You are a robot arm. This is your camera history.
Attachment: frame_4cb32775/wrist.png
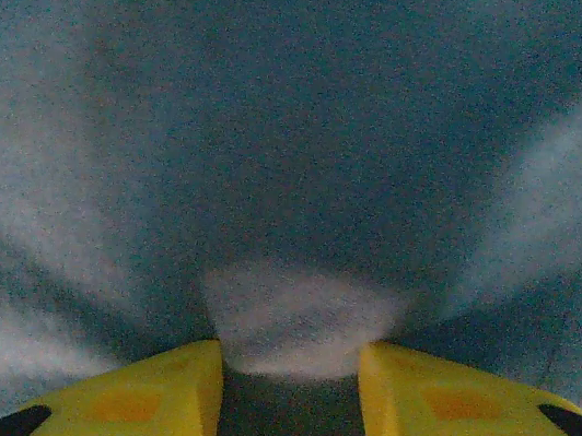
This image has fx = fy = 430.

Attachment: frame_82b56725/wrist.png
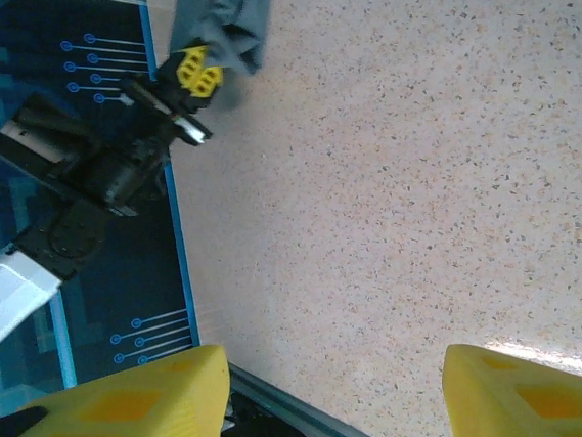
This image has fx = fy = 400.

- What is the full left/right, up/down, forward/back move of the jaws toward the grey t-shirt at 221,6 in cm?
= left: 11.7 / up: 8.4 / forward: 40.4
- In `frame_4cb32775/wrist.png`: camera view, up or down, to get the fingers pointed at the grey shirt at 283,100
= up
